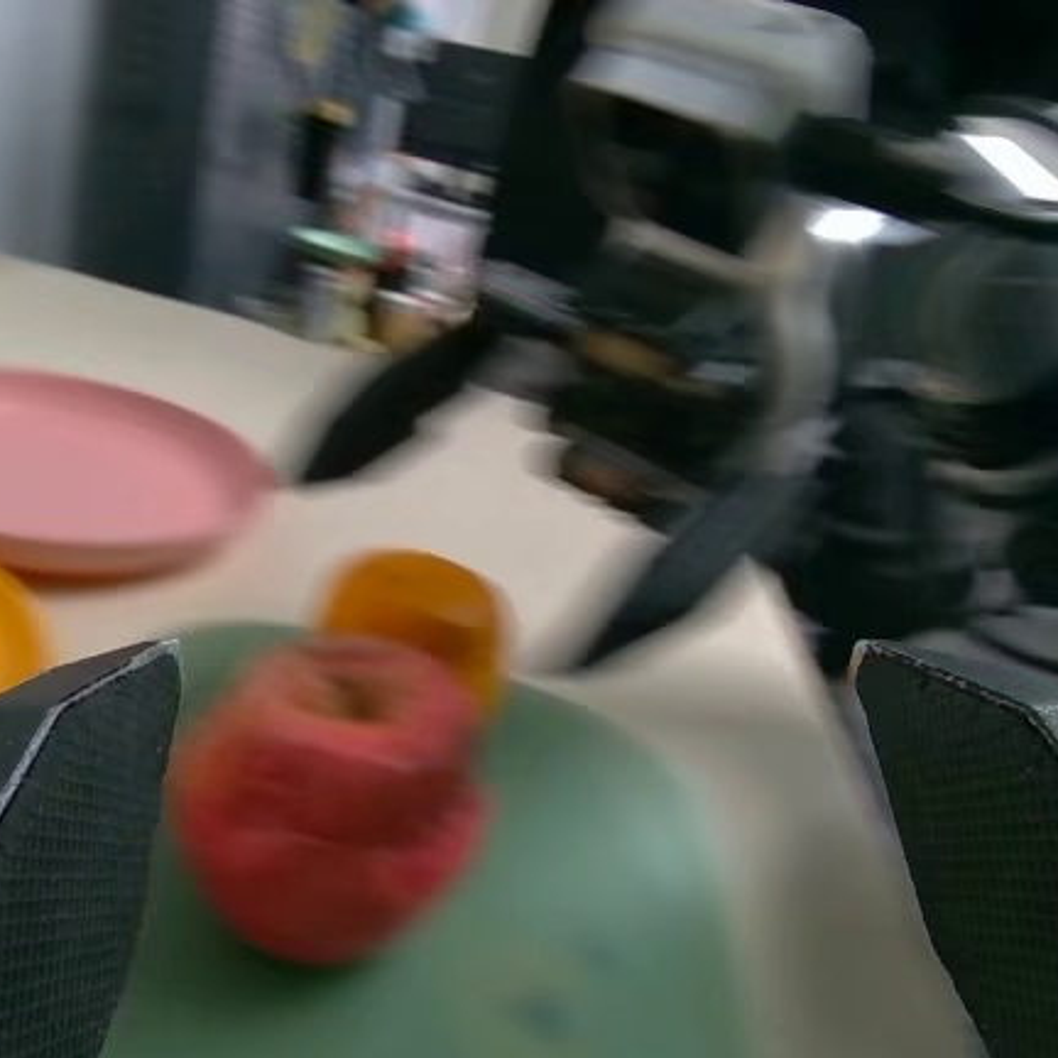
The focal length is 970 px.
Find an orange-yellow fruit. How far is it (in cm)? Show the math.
Location: (412, 618)
Opposite edges: (339, 572), (508, 656)
Apparent span = √((508 - 339)² + (656 - 572)²) = 189 px
Physical span ≈ 6.2 cm
Distance from the camera = focal length · physical span / apparent span = 970 · 6.2 / 189 = 31.8 cm
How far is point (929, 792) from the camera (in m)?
0.086
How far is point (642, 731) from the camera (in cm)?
37.9
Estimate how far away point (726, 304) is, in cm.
21.9
